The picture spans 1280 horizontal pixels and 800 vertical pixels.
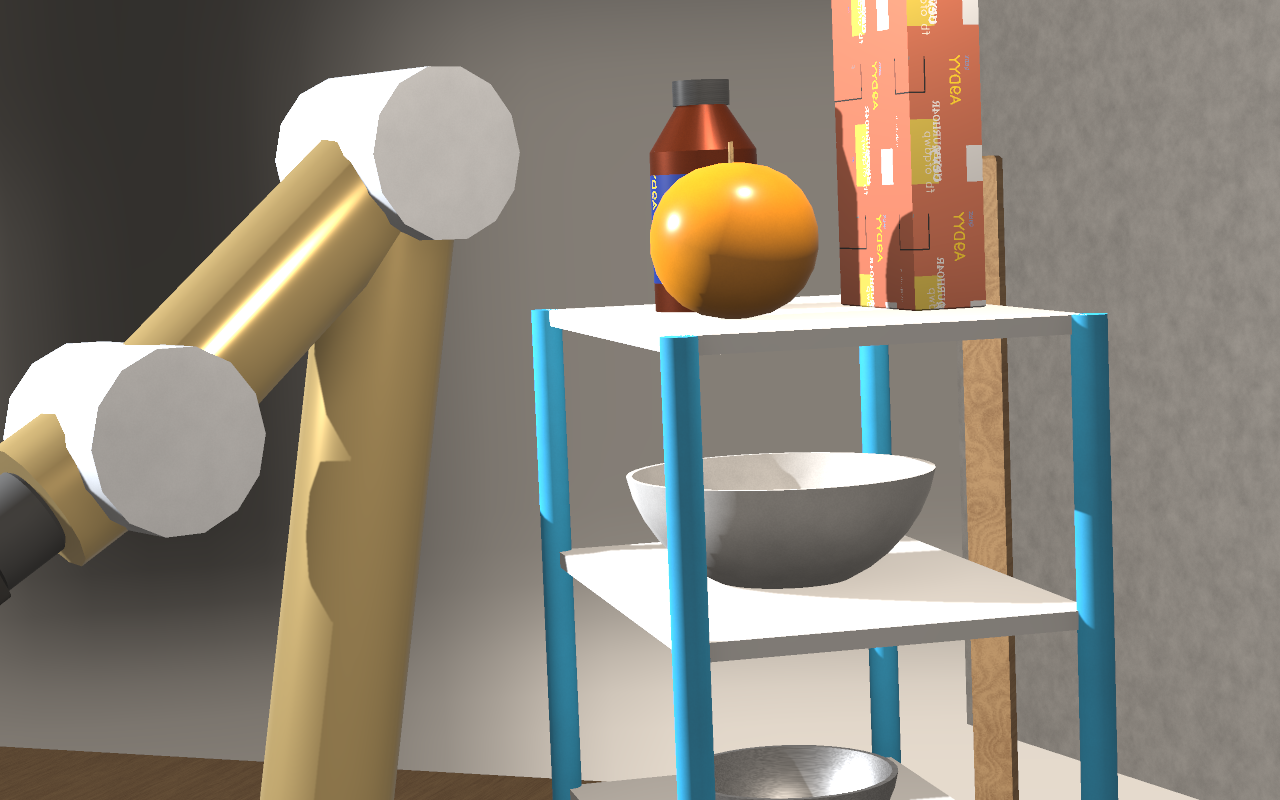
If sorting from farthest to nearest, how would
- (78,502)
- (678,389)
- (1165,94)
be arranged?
(1165,94) → (78,502) → (678,389)

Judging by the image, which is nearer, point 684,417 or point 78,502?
point 684,417

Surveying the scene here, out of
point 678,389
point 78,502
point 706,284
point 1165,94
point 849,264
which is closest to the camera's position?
point 678,389

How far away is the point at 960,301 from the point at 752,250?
118 millimetres

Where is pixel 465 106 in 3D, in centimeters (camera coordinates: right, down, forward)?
(-10.8, -18.2, 143.2)

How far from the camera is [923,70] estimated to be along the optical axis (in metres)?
1.12

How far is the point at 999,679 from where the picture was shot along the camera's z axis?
123.83 inches

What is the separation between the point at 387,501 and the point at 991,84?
4976 millimetres

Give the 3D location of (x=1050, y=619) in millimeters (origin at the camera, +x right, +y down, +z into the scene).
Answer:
(187, 100, 1054)

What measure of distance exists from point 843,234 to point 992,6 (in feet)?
16.82

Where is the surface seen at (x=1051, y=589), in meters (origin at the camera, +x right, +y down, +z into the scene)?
(1.091, 0.502, 6.127)

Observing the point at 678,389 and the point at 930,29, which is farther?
the point at 930,29

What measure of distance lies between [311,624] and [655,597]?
36.0 cm

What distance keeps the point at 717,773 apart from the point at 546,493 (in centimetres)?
19.0

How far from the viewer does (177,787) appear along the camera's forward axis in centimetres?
617.1

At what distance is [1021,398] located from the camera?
243.43 inches

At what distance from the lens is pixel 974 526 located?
3137 millimetres

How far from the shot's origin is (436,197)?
1.42 m

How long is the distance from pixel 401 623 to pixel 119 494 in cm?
23.3

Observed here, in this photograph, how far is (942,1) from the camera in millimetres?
1119

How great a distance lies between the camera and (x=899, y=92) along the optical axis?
1.13 m

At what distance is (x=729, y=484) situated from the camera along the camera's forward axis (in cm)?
124.4
